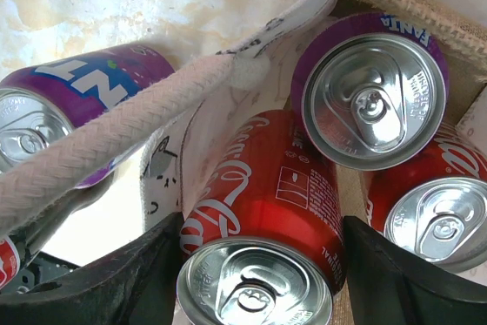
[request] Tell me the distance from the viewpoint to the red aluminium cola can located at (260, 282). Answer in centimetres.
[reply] 11.3 cm
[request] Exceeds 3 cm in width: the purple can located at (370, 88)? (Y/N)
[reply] Y
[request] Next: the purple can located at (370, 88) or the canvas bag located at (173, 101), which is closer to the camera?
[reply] The canvas bag
